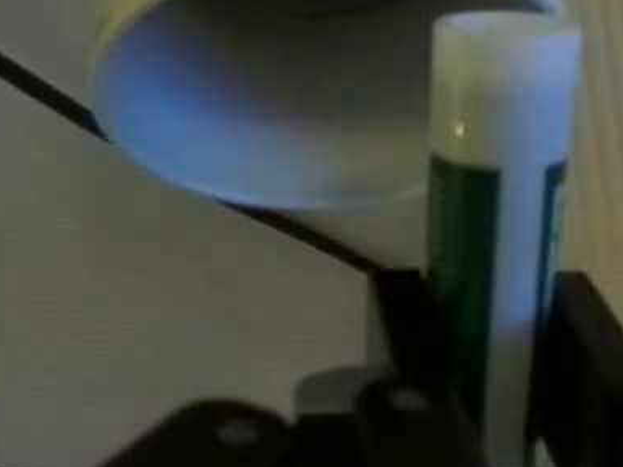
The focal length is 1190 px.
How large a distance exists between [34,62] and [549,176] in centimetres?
26.2

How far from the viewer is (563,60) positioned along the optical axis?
146mm

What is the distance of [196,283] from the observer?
54.5 centimetres

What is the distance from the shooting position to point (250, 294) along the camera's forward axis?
1.838 ft

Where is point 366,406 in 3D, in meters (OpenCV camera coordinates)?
(0.006, 0.019, 0.131)

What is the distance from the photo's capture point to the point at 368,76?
9.42 inches

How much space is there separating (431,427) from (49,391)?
0.577 m

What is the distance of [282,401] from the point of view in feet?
2.323

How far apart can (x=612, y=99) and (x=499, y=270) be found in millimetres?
178

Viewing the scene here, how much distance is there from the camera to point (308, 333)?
613 millimetres

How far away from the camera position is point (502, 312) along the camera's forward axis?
0.493 ft

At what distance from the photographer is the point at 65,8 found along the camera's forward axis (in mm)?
352

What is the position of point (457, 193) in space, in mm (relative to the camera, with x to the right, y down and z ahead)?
(18, -5, 148)

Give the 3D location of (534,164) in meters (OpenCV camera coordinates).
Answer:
(0.027, -0.009, 0.146)

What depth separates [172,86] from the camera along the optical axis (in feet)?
0.735

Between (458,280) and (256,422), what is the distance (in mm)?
39
